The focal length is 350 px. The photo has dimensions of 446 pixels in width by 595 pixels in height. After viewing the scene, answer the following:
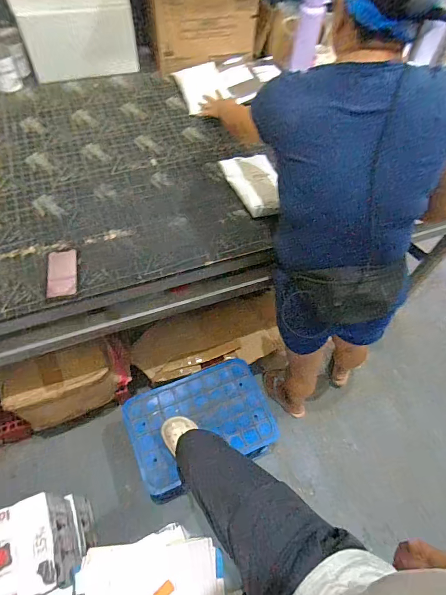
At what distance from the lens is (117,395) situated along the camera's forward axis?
1.41 metres

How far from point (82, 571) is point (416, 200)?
1028mm

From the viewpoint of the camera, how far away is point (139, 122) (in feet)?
4.00

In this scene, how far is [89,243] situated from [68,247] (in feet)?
0.16

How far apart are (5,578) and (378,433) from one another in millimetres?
1382

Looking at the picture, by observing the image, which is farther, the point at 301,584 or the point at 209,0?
the point at 209,0

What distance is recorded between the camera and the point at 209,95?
1.25 meters

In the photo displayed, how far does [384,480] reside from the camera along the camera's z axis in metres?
1.39

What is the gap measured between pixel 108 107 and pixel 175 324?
816mm

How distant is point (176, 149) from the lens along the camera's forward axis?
1147 mm

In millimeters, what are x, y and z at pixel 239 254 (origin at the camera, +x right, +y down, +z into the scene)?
(45, -113, 942)

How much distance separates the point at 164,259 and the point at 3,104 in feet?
2.90

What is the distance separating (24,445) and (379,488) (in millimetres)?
1462

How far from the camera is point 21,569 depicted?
861mm

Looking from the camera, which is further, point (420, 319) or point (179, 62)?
point (420, 319)

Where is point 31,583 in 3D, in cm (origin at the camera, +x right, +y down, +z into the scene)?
(-47.8, 71.3, 84.0)

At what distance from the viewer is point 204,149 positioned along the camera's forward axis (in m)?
1.16

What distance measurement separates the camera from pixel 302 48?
51.95 inches

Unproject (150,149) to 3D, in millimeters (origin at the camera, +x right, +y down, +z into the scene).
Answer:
(-233, -473, 1139)

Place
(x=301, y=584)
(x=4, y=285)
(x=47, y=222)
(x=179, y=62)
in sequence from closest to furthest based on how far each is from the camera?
(x=301, y=584) < (x=4, y=285) < (x=47, y=222) < (x=179, y=62)

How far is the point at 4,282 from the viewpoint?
0.83m

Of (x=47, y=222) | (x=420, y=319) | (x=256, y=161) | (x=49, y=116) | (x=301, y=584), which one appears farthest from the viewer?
(x=420, y=319)

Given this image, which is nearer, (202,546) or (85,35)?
(202,546)
